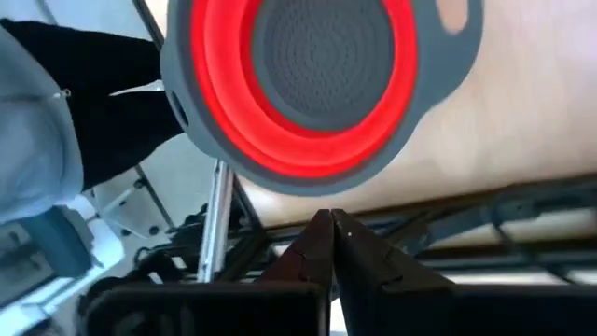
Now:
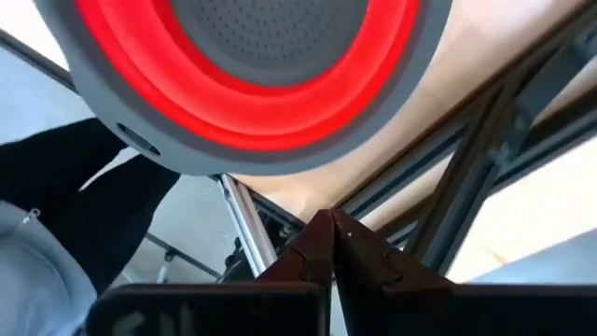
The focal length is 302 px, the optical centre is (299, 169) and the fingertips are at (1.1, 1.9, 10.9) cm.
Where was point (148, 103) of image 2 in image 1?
[205, 101]
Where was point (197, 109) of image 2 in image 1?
[235, 119]
